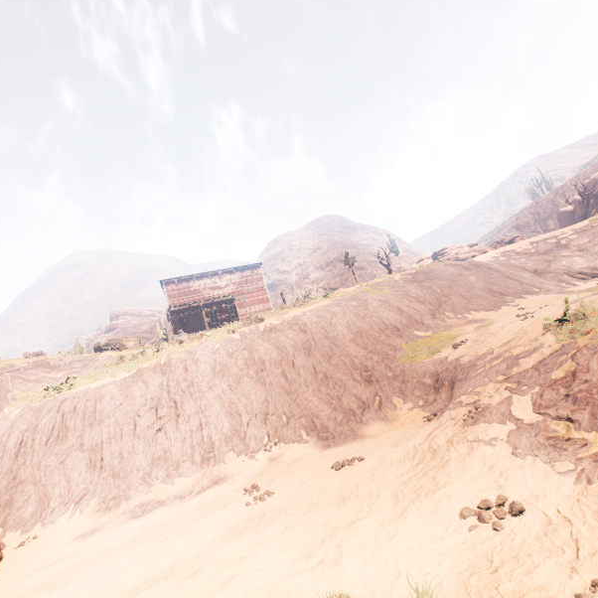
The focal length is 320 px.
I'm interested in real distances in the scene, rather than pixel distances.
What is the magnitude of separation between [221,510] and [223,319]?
82.4 feet

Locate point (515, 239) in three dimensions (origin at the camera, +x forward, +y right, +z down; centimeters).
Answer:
(3660, 2463, -675)

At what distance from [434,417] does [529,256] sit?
23685 mm

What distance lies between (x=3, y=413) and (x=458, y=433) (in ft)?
64.6

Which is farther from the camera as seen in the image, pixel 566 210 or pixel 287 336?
pixel 566 210

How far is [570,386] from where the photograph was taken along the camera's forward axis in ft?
17.0

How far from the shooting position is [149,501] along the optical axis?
985 centimetres

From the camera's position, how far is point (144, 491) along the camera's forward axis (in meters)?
10.5

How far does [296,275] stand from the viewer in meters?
64.3

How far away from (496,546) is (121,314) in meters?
77.0

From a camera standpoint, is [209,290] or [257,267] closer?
[209,290]

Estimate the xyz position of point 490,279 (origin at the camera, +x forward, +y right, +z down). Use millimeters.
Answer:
(19040, 11336, -1149)

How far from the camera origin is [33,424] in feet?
43.2

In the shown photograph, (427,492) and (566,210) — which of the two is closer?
(427,492)

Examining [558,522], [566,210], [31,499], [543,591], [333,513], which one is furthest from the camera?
[566,210]

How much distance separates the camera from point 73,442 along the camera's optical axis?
12158 mm

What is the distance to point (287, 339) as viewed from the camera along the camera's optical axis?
15332 millimetres

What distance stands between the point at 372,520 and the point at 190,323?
3632 cm

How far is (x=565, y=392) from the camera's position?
5.19 meters

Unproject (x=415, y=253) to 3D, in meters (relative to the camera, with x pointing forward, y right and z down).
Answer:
(70.02, 25.51, -9.91)

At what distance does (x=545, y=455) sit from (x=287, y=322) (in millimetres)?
12894

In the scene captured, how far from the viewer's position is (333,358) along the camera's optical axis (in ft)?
46.7

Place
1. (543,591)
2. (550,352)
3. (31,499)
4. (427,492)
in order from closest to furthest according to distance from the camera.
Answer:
1. (543,591)
2. (427,492)
3. (550,352)
4. (31,499)
